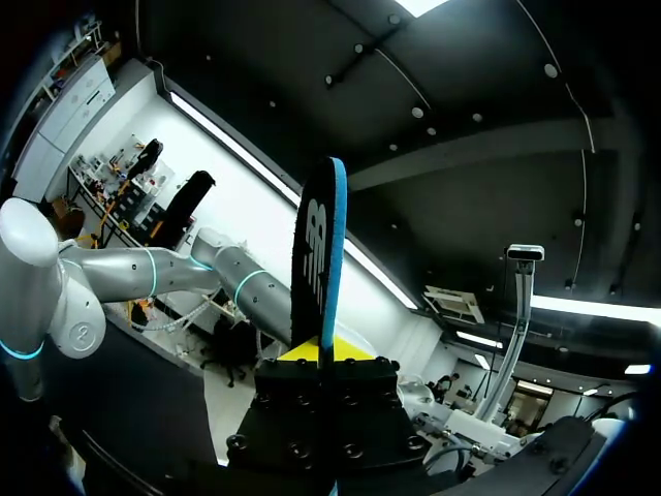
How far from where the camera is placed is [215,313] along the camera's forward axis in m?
2.661

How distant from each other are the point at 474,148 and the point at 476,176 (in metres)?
0.667

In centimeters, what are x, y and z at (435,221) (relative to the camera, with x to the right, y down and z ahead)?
(156.4, -46.8, 291.1)

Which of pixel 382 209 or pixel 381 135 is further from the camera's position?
pixel 382 209

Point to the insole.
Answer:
(318, 259)

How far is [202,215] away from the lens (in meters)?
2.645

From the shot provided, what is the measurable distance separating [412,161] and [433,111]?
22.81 inches

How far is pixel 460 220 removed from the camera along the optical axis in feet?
8.352

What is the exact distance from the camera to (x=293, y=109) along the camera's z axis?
8.233 feet

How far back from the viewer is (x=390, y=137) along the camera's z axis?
214.5 centimetres

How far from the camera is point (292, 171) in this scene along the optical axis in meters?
2.966

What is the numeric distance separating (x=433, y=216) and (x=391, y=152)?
1.259 metres

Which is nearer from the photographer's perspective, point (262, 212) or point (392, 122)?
point (392, 122)

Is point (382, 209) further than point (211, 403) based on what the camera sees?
Yes

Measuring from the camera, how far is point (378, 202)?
11.079ft

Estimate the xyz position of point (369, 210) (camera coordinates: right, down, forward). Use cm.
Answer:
(67.5, -72.0, 354.7)

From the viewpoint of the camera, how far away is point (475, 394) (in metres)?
3.796

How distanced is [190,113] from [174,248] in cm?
192.1
